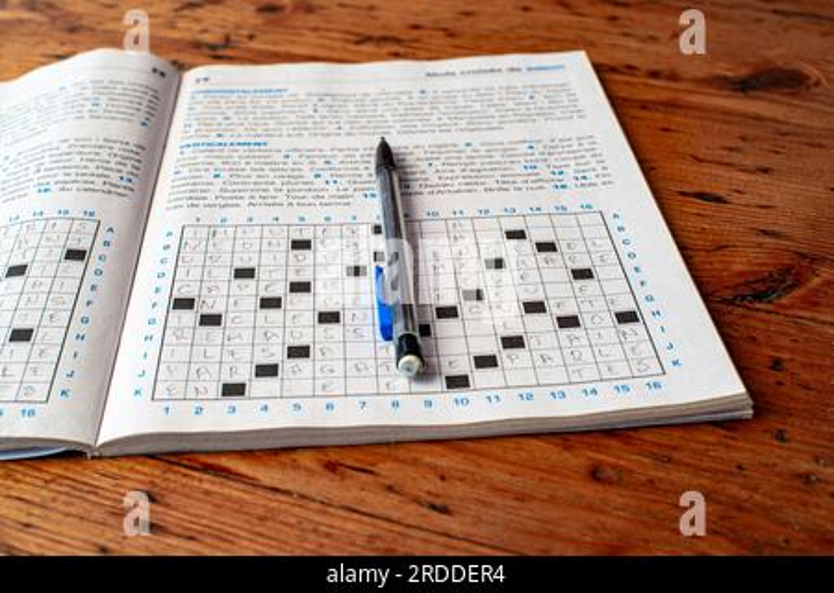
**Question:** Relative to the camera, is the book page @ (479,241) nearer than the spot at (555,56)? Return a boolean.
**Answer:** true

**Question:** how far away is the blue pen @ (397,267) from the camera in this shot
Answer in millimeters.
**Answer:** around 373 mm

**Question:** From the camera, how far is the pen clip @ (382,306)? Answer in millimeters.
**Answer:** around 362 mm

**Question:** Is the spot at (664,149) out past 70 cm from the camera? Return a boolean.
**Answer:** false

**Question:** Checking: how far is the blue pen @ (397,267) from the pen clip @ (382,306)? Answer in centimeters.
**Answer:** around 1.7 cm

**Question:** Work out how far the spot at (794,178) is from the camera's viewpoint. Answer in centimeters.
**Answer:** around 42.6 cm

